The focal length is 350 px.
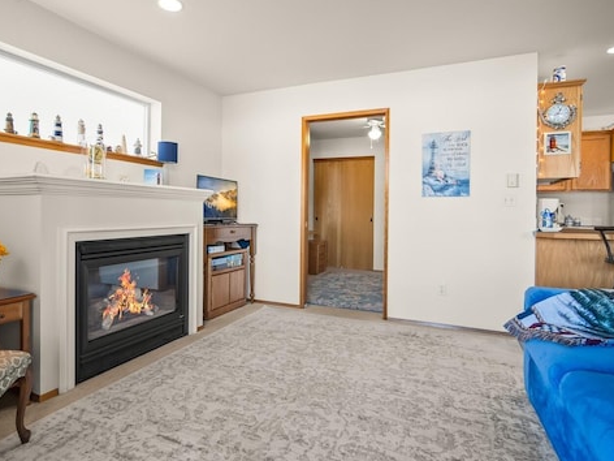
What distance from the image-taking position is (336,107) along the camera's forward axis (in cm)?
395

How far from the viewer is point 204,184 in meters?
3.85

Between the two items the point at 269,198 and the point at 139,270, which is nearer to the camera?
the point at 139,270

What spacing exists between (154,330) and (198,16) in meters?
2.48

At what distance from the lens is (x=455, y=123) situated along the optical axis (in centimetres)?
352

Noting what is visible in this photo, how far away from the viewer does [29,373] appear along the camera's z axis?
1583mm

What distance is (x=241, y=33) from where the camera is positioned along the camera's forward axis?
281 centimetres

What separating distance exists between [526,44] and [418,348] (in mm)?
2788

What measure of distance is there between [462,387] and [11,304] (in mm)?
2724

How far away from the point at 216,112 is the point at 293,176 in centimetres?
134

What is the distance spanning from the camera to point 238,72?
143 inches

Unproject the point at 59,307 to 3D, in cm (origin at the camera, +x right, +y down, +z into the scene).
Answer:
(-153, 47, 206)

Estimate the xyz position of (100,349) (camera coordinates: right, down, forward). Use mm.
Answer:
(-1427, 817, 2331)

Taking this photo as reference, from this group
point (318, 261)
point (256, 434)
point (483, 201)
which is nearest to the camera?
point (256, 434)

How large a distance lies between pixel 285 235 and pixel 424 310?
1.75m

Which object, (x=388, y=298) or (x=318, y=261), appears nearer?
(x=388, y=298)

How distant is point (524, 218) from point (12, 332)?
4134 millimetres

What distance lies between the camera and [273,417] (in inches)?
74.4

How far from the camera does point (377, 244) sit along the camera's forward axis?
6658mm

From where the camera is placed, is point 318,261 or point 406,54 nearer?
point 406,54

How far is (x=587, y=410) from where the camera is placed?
4.00ft

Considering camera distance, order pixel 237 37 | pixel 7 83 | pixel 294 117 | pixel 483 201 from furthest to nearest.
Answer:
pixel 294 117
pixel 483 201
pixel 237 37
pixel 7 83

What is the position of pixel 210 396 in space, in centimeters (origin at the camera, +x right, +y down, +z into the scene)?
(-59, 99, 207)
